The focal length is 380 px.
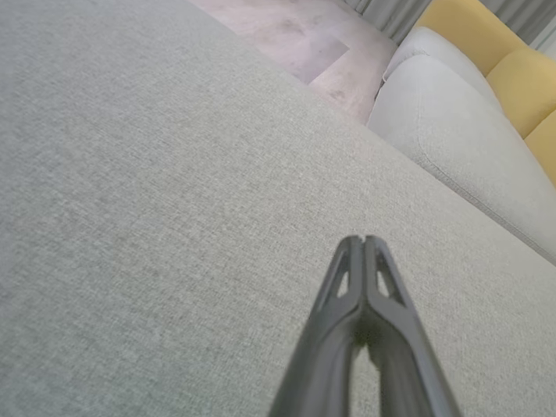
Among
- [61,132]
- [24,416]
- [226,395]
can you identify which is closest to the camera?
[24,416]

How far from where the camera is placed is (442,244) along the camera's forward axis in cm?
30.2

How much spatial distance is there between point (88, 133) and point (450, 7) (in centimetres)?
280.7

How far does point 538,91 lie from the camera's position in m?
1.56

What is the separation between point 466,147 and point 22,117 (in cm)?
67.5

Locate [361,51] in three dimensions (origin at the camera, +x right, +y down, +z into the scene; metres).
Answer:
(0.515, -0.980, 2.339)

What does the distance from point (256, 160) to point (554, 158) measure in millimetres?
1354

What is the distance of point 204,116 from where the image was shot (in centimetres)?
27.2

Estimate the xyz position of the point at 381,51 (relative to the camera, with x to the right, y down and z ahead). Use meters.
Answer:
(0.745, -1.150, 2.699)

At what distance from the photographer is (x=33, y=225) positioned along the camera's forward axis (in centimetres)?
17.1

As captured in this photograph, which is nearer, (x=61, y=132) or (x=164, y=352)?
(x=164, y=352)

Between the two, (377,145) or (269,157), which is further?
(377,145)

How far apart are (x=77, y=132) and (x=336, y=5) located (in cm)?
318.2

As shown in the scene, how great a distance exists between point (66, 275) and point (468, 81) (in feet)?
5.50

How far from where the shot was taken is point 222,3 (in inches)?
63.63

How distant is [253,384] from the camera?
0.534ft

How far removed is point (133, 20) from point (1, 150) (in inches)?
7.36

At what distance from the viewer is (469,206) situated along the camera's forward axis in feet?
1.40

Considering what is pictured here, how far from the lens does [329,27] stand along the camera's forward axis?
232.7cm

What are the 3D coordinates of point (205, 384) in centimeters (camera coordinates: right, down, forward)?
(-2.8, 6.9, 15.6)

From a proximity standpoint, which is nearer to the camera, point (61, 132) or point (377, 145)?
point (61, 132)

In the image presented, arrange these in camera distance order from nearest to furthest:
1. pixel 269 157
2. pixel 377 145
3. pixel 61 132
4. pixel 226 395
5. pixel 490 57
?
pixel 226 395, pixel 61 132, pixel 269 157, pixel 377 145, pixel 490 57

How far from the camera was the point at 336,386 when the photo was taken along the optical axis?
63 millimetres
